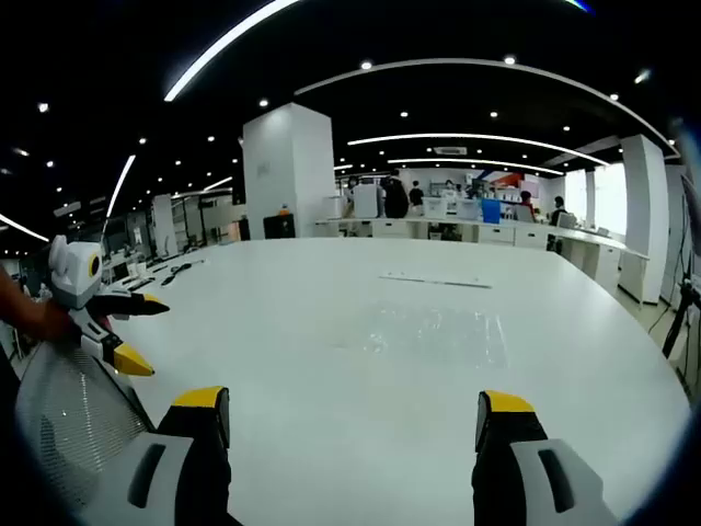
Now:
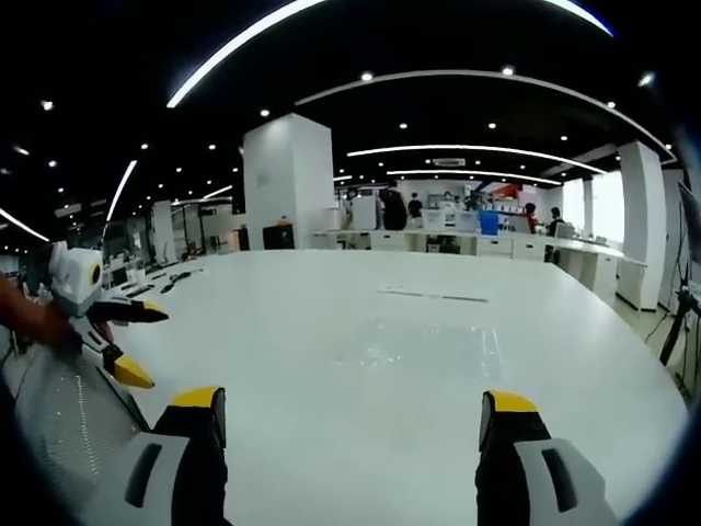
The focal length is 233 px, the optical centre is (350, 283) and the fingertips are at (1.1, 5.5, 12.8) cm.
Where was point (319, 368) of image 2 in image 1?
[320, 355]
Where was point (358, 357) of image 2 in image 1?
[360, 343]
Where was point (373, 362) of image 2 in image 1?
[375, 348]
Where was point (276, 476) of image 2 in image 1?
[278, 466]
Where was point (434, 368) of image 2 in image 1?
[437, 354]
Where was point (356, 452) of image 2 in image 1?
[358, 440]
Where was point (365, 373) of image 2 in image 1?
[367, 359]
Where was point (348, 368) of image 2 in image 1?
[350, 355]
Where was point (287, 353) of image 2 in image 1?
[288, 340]
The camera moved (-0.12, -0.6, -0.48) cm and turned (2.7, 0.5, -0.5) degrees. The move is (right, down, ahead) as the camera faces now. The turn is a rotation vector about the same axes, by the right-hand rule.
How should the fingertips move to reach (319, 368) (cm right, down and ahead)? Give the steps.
Same point in image 1: (320, 355)
Lens distortion: small
With the camera's turn undone = (320, 355) rotated by (-2.7, -0.5, 0.5) degrees = (317, 367)
Shift in x = 317 - 319 = -2 px, too small to triangulate
Depth by eye ~ 32.1 cm
Right of the camera ~ -4.6 cm
Down from the camera ~ 12.4 cm
From the fingertips = (right, down, depth) - fingertips = (-4.6, 12.4, 32.1) - (1.1, 5.5, 12.8) = (-5.7, 6.9, 19.3) cm
Between the fingers? no
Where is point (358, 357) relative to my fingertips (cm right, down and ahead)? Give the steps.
Same point in image 1: (360, 343)
Lens distortion: small
With the camera's turn undone = (360, 343) rotated by (-2.7, -0.5, 0.5) degrees = (358, 355)
Shift in y = 355 - 357 = -2 px, too small to triangulate
Depth by eye ~ 34.5 cm
Right of the camera ~ 1.2 cm
Down from the camera ~ 11.4 cm
From the fingertips = (right, down, depth) - fingertips = (1.2, 11.4, 34.5) - (1.1, 5.5, 12.8) = (0.1, 5.9, 21.7) cm
Between the fingers? no
